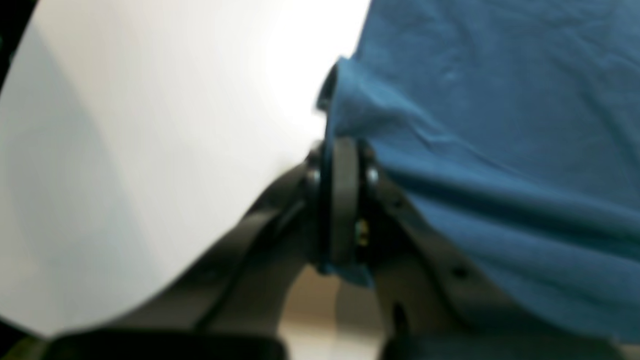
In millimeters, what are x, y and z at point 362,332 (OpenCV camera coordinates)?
(30, 108, 211)

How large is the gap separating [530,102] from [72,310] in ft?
1.140

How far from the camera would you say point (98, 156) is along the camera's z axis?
0.206m

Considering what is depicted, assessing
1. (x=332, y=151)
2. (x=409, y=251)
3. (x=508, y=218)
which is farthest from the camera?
(x=508, y=218)

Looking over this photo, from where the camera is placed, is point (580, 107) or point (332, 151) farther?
point (580, 107)

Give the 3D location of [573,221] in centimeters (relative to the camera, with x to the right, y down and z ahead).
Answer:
(17.4, 2.9, 19.6)

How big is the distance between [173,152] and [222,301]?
17.9 cm

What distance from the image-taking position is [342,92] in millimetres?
203

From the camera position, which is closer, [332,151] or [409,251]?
[409,251]

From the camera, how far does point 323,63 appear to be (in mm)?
219

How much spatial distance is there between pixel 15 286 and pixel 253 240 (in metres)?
0.227

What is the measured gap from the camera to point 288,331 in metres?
0.208

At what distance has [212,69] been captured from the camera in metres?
0.214

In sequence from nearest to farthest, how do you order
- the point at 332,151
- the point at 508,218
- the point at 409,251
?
the point at 409,251 < the point at 332,151 < the point at 508,218

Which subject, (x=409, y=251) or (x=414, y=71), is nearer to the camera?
(x=409, y=251)

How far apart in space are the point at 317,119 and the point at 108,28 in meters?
0.157

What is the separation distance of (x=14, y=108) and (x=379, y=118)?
0.244 metres

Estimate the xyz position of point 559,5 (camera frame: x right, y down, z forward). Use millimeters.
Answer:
(188, -137, 221)

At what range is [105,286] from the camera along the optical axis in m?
0.202

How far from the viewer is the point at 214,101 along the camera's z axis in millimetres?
213

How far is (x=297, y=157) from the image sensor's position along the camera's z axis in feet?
0.702

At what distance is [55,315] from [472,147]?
0.300 m

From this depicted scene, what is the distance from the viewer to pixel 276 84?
0.216 m
